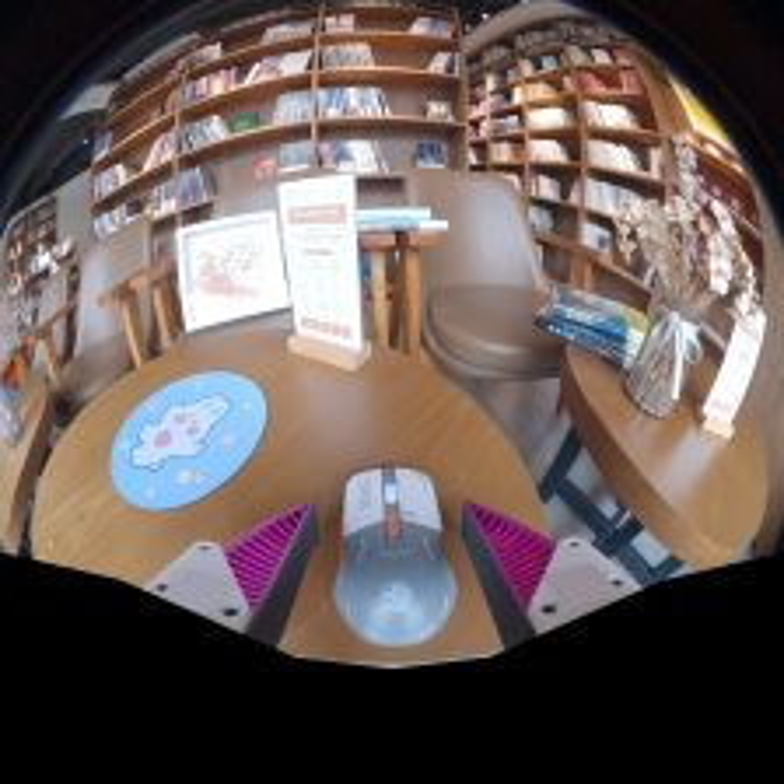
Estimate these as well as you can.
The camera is 20cm above the table.
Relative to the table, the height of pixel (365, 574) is 4cm.
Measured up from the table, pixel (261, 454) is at 0cm.
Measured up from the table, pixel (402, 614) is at 3cm.
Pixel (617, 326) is 5cm above the table.
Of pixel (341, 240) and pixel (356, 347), pixel (341, 240) is higher.
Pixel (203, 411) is 0cm above the table.
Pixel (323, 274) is 11cm above the table.
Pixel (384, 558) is 4cm above the table.
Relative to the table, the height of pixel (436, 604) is 3cm.
